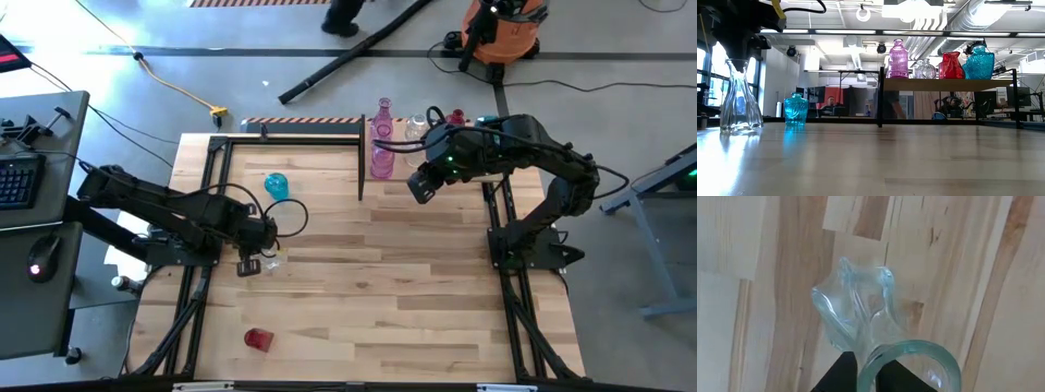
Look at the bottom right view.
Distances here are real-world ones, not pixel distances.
The direct distance between the point at column 1040, row 279 and the point at column 750, row 301 works out to 22.4 cm.
Relative to the camera, the point at column 805, row 214 sits at a depth of 20.5 cm.
The z-distance from the camera to the point at column 802, row 350 is 21.8 cm.
The straight-line distance between the point at column 802, row 350 and the point at column 854, row 245 is 9.2 cm.
